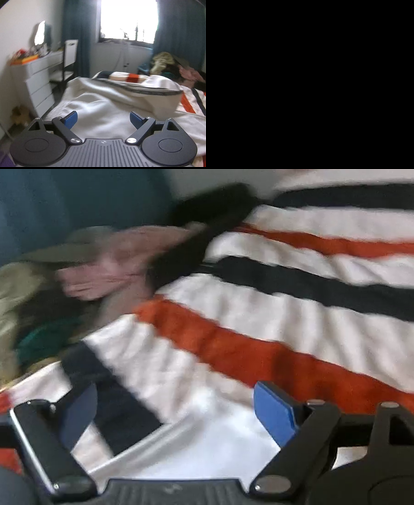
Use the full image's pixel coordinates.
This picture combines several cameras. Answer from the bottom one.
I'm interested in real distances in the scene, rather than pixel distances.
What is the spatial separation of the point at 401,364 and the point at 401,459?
268 millimetres

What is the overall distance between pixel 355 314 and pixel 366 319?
16 mm

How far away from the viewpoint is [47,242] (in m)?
1.577

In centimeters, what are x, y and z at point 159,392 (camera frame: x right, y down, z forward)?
(-5.1, 6.0, 36.1)

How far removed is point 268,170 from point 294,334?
1330mm

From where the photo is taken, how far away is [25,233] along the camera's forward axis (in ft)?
4.925

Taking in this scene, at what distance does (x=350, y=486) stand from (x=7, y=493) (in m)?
0.063

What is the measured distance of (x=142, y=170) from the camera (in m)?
1.811

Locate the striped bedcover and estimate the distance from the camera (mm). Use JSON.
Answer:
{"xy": [352, 306], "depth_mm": 378}

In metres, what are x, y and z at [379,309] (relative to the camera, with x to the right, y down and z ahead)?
(0.200, -0.028, 0.359)

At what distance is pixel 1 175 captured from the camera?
1.360m

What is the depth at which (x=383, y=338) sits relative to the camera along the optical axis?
12.70 inches

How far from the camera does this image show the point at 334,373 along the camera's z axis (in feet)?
1.013

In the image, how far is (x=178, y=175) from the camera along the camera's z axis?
6.245ft

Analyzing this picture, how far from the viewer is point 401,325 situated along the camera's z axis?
0.326 meters
